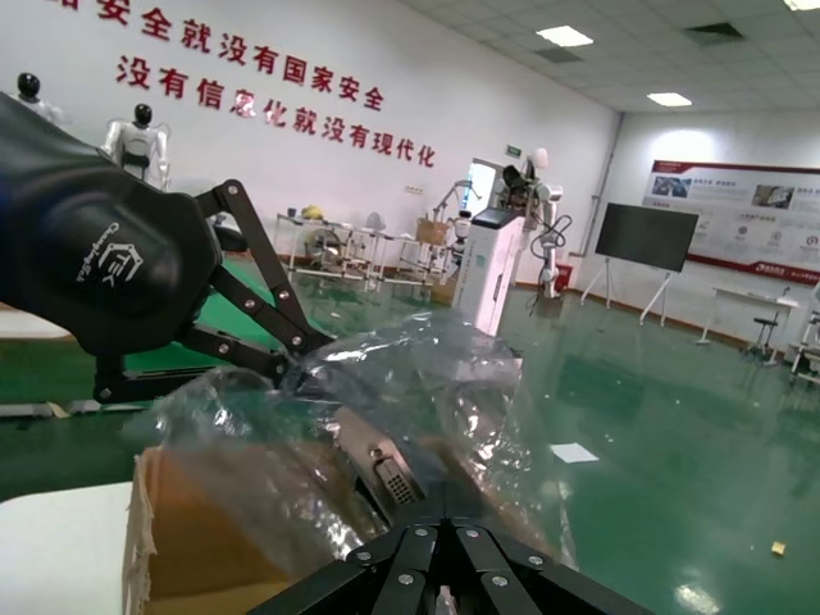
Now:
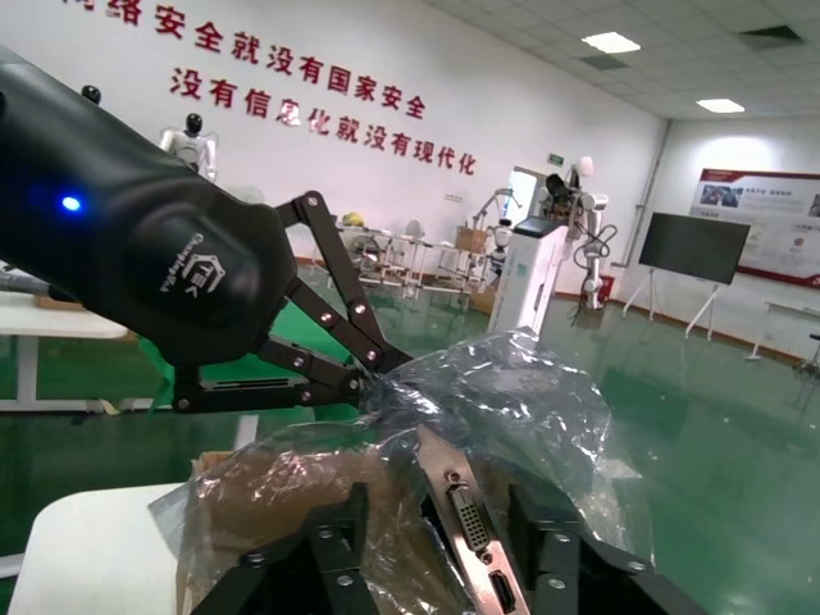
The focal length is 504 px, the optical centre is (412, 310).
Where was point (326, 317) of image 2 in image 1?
[249, 303]
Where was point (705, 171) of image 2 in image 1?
[656, 162]
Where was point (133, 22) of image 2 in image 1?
[73, 6]
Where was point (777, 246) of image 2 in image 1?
[723, 234]
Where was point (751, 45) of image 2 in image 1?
[696, 41]
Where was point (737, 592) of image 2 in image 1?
[687, 564]
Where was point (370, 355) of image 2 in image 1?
[296, 340]
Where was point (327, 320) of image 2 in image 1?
[251, 307]
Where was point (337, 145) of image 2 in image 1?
[294, 137]
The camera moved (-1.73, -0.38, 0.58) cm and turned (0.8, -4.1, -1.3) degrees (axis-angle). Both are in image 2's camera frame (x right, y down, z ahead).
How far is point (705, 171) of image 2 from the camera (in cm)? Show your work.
Same point in image 1: (656, 162)
Lens distortion: small
Without the rotation = (656, 162) rotated by (-0.8, 4.1, 1.3) degrees = (704, 170)
Parallax in x = 704 − 705 = -1 px, too small to triangulate
Estimated depth ≈ 661.2 cm
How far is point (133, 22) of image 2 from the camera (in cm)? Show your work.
Same point in image 1: (73, 6)
Lens distortion: small
Without the rotation = (73, 6) rotated by (-0.8, 4.1, 1.3) degrees = (132, 21)
Parallax in x = 132 − 133 = -1 px, too small to triangulate
Estimated depth ≈ 465.0 cm
